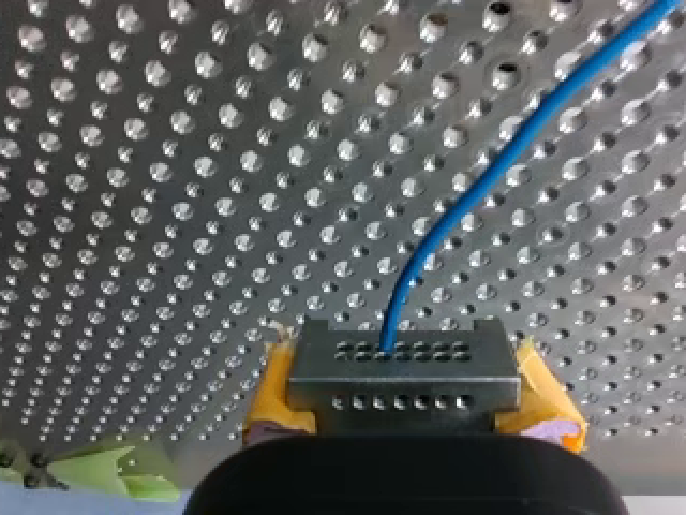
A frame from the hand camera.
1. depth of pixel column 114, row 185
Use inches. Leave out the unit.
11.1
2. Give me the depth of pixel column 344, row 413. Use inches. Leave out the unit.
4.8
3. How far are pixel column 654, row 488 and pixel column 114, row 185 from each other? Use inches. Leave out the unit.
13.1
